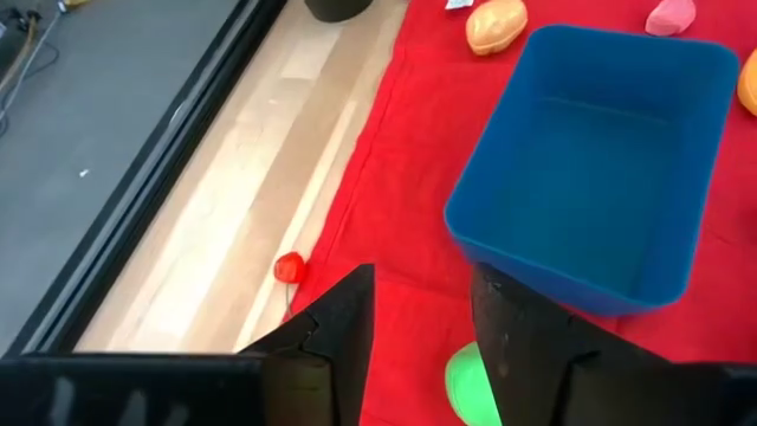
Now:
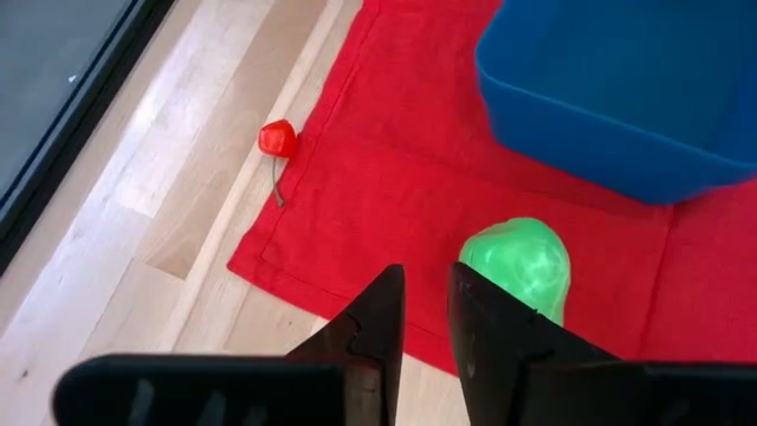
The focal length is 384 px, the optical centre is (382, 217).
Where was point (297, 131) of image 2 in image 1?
[306, 260]
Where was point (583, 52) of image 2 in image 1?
[534, 187]
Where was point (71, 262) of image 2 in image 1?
hidden
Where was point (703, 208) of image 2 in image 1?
[637, 319]
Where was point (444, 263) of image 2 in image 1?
[433, 373]
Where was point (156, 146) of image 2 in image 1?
[185, 272]
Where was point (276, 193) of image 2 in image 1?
[289, 314]
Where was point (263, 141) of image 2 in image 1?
[277, 271]
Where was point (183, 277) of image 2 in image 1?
hidden
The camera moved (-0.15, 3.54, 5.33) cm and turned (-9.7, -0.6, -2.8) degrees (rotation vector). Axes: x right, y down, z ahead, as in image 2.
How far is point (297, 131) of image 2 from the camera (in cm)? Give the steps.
Match in image 1: (306, 260)
Lens distortion: small
Corrected for the turn = (306, 260) rotated by (9.7, 0.6, 2.8) degrees = (310, 191)
Disparity in y = 191 - 131 = 60 px
Pixels from centre = 191 - 217 = -26 px
Depth = (focal length × move down - pixels from centre × move ahead) / disparity = (384 × 3.54 - (-26) × 5.33) / 60 = (1359.36 - (-138.58)) / 60 = 1497.94 / 60 = 25.0 cm
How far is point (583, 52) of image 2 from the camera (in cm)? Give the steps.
Match in image 1: (534, 187)
Lens distortion: small
Corrected for the turn = (534, 187) rotated by (9.7, 0.6, 2.8) degrees = (546, 128)
Disparity in y = 128 - 52 = 76 px
Pixels from centre = 128 - 217 = -89 px
Depth = (focal length × move down - pixels from centre × move ahead) / disparity = (384 × 3.54 - (-89) × 5.33) / 76 = (1359.36 - (-474.37)) / 76 = 1833.73 / 76 = 24.1 cm
